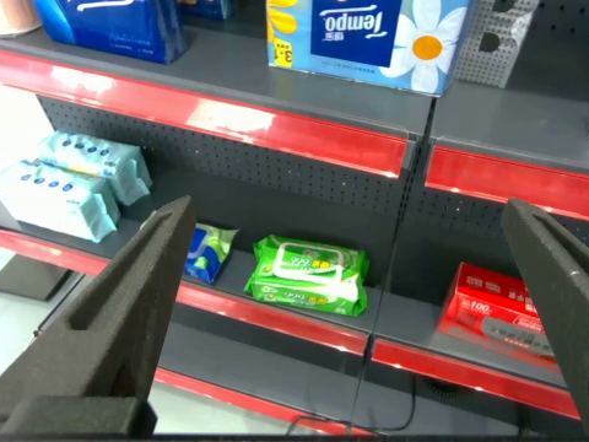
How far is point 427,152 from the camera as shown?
38.4cm

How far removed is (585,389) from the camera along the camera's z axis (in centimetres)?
8.7

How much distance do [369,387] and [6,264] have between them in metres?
1.104

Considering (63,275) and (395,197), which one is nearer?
(395,197)

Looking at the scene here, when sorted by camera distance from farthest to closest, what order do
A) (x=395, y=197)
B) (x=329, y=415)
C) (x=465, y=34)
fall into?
(x=329, y=415) → (x=395, y=197) → (x=465, y=34)

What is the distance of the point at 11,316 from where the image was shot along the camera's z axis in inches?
45.89

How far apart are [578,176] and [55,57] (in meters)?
0.542

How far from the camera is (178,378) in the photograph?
0.983 m

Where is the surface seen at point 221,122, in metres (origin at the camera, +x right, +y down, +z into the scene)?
(-0.073, -0.099, 0.415)

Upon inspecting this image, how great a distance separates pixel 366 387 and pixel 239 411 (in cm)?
33.8

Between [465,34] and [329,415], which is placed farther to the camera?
[329,415]

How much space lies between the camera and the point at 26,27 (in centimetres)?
48.8

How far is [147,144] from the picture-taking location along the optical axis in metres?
0.823

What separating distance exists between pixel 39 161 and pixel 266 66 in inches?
22.07

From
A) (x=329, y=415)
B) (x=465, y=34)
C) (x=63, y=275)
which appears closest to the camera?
(x=465, y=34)

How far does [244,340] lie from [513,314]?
2.089 ft

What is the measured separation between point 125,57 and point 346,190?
0.406 m

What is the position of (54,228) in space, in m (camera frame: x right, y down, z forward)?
(-0.437, 0.015, 0.765)

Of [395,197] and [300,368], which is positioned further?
[300,368]

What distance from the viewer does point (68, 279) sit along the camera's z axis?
122.6cm

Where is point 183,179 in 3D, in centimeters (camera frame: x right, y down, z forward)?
(-22.2, -8.2, 83.0)

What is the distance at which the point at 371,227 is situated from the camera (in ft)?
2.414

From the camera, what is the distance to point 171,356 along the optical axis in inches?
38.94
